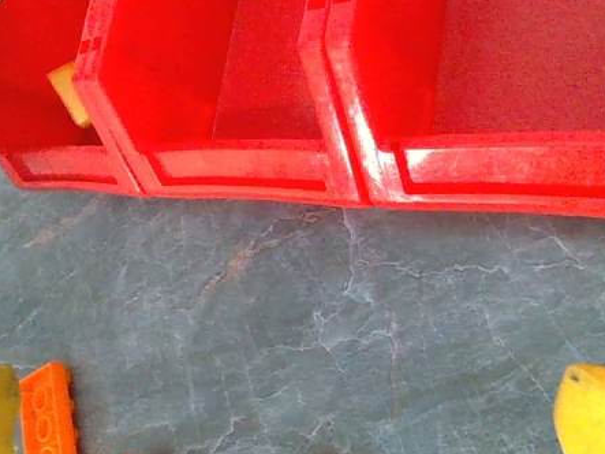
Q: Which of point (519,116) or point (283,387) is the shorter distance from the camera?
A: point (519,116)
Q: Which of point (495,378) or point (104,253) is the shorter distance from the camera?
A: point (495,378)
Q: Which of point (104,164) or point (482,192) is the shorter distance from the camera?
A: point (482,192)
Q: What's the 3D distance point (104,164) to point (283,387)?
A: about 14.2 centimetres
